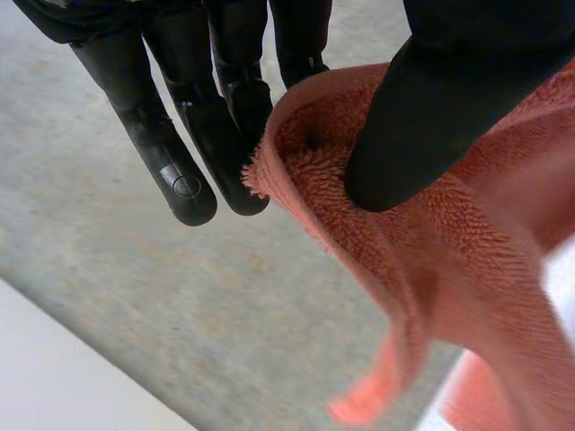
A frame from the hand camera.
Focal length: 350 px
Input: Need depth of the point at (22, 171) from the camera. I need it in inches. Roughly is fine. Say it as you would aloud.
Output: twenty-nine inches
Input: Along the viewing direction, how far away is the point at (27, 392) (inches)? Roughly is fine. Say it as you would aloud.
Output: twenty-three inches
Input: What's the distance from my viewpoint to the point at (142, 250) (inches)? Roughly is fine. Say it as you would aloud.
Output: twenty-eight inches
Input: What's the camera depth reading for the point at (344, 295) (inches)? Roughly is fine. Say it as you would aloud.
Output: twenty-six inches
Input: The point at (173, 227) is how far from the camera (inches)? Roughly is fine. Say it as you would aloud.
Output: twenty-eight inches
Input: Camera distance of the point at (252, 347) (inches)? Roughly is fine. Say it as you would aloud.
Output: twenty-six inches
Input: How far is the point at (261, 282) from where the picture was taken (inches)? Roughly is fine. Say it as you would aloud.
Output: twenty-seven inches
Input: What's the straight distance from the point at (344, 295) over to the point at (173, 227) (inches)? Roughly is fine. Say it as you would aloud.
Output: fourteen inches
